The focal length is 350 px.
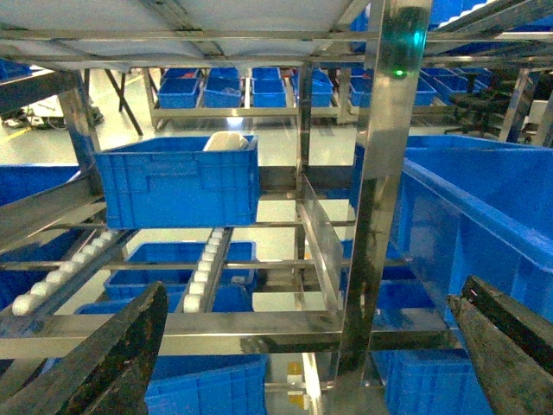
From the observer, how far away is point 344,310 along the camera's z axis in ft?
1.385

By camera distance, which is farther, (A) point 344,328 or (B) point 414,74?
(A) point 344,328

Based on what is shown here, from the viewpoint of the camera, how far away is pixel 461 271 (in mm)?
399

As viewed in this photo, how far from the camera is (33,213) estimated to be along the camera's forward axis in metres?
0.832

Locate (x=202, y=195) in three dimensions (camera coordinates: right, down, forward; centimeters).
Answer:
(-16.9, -4.3, 72.1)

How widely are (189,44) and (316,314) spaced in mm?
479

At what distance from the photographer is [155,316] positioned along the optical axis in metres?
0.091

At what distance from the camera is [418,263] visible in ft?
1.705

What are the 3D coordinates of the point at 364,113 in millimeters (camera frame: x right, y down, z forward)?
(73, -96, 326)

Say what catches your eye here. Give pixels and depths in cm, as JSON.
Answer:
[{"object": "smaller blue crate", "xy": [178, 187], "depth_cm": 70.9}]

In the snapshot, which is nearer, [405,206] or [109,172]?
[405,206]

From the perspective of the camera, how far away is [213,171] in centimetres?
70.3

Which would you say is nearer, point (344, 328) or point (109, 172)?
point (344, 328)

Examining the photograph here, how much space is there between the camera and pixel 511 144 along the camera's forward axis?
84.3 cm

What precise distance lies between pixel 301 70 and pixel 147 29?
1.865 feet

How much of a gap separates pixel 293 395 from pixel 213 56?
0.978 metres

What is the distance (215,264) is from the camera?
2.049 ft

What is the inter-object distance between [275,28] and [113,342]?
1.656 feet
